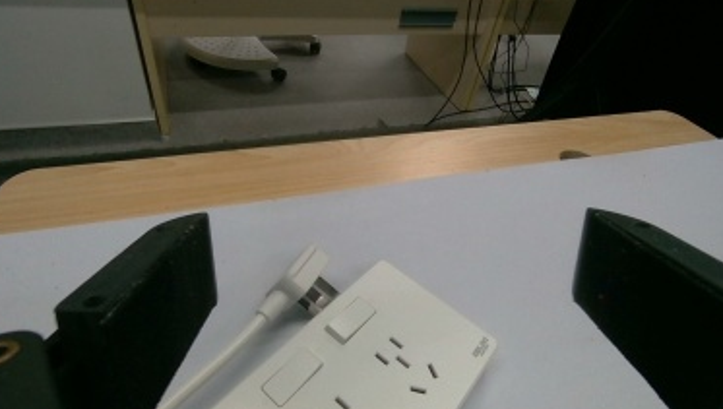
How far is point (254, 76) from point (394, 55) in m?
0.748

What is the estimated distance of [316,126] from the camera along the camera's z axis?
1.565 meters

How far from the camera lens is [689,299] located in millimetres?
70

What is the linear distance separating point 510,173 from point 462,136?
0.094m

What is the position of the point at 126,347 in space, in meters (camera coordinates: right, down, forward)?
(-0.037, 0.022, 0.064)

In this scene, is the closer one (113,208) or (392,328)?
(392,328)

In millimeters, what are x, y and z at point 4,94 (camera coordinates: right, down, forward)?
(-1014, -314, 1163)

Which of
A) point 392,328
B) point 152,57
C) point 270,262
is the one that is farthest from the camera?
point 152,57

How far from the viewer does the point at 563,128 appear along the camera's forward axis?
52.7 cm

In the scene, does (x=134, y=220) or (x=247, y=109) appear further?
(x=247, y=109)

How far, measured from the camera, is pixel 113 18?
1.130 meters

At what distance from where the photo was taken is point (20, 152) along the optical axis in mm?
1231

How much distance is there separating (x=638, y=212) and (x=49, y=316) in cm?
45.7

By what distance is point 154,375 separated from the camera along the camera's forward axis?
7.2 cm

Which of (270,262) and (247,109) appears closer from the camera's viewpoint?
(270,262)

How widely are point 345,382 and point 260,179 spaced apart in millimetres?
220

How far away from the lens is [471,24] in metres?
1.538

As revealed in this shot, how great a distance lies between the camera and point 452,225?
0.337 m

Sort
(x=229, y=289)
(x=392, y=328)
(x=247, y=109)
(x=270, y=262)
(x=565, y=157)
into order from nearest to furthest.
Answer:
(x=392, y=328) < (x=229, y=289) < (x=270, y=262) < (x=565, y=157) < (x=247, y=109)

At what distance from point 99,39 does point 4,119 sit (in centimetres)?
38.6

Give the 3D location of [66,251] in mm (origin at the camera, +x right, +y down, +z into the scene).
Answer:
(-190, 30, 265)

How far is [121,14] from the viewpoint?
44.57 inches

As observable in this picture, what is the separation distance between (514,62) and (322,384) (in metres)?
1.910
